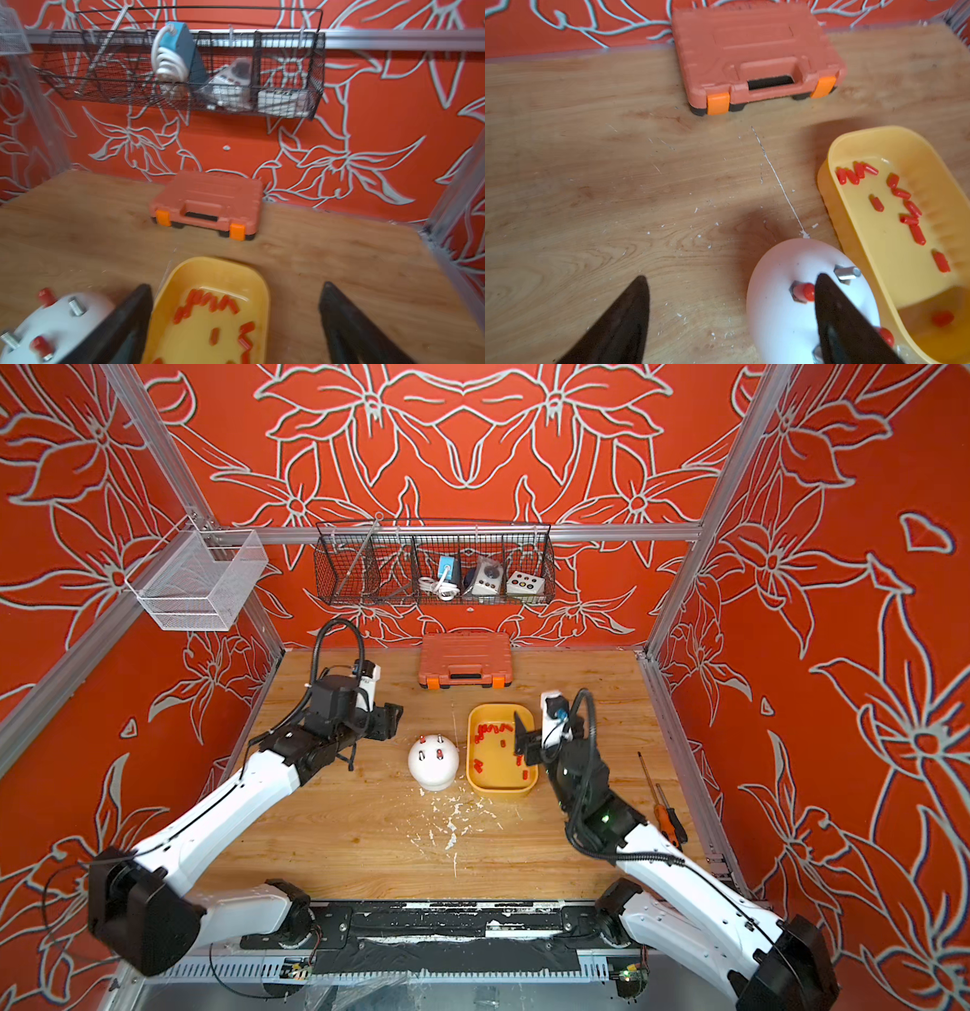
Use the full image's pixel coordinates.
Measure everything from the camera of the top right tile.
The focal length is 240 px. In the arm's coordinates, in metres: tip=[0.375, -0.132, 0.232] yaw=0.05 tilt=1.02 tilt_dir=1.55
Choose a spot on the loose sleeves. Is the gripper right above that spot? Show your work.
Loose sleeves: pixel (916, 235)
Spot straight below the gripper: (709, 299)
Gap right in the image ≈ 0.283 m
Gap up in the image ≈ 0.070 m
Image right, in the arm's axes = (cos(yaw), sin(yaw)) = (cos(0.05), sin(0.05)) = (0.999, 0.050)
Image up, in the arm's axes = (-sin(yaw), cos(yaw)) = (-0.050, 0.999)
Move = gap right × image right + gap up × image up = 0.283 × (0.999, 0.050) + 0.070 × (-0.050, 0.999) = (0.279, 0.084) m
Goal = tip + move = (0.375, -0.132) + (0.279, 0.084) = (0.654, -0.048) m
Distance to move = √(0.279² + 0.084²) = 0.291 m
Lined up (within 0.02 m)? 0.291 ≥ 0.02, so no
